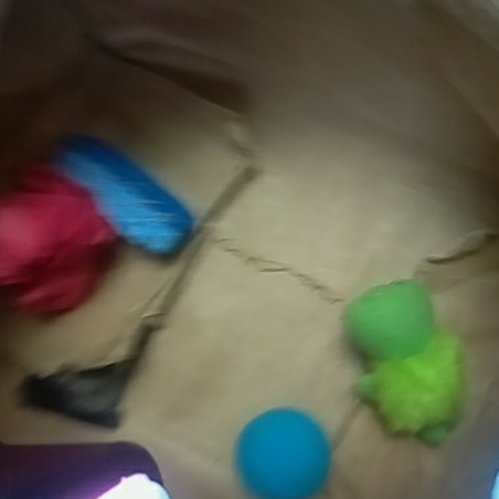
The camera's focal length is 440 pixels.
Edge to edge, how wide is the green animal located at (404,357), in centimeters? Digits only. 3.9
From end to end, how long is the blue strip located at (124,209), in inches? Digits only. 2.7
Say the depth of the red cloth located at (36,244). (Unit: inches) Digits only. 6.3
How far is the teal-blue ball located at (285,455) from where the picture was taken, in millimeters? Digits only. 177
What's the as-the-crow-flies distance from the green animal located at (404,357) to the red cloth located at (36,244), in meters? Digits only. 0.148
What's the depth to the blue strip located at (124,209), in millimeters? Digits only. 185
